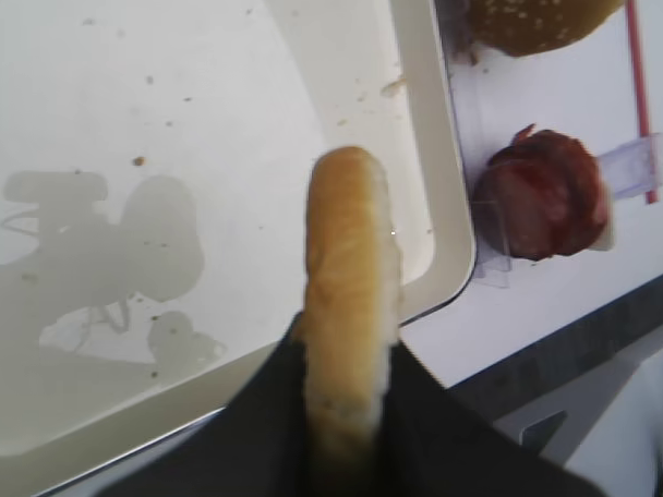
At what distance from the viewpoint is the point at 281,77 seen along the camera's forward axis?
254mm

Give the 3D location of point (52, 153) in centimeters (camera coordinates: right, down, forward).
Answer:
(-11.2, -3.9, 21.7)

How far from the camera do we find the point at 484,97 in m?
0.31

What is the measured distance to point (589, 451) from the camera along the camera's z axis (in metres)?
0.35

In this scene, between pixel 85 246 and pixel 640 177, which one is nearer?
pixel 85 246

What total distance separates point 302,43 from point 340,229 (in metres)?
0.20

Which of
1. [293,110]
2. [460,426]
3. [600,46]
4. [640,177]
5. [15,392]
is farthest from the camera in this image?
[640,177]

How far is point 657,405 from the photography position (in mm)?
376

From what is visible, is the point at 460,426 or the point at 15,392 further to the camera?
the point at 15,392

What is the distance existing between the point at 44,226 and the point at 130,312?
50 mm

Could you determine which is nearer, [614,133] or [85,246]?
[85,246]

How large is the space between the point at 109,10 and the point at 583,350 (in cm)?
35.0

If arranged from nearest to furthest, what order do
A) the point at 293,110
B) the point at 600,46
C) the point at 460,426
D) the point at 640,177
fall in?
the point at 460,426 → the point at 293,110 → the point at 600,46 → the point at 640,177

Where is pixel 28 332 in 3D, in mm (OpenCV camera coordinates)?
(-123, 34, 221)

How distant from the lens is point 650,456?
0.38 meters

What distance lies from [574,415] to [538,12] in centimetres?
26.2

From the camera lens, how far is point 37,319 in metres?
0.22

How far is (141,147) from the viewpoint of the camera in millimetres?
231

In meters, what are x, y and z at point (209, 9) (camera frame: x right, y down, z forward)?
(-0.054, -0.107, 0.236)

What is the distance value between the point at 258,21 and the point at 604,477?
1.170 ft

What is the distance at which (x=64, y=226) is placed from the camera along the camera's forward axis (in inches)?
8.74

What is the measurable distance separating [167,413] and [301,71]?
0.17m

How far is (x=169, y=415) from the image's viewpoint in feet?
0.78
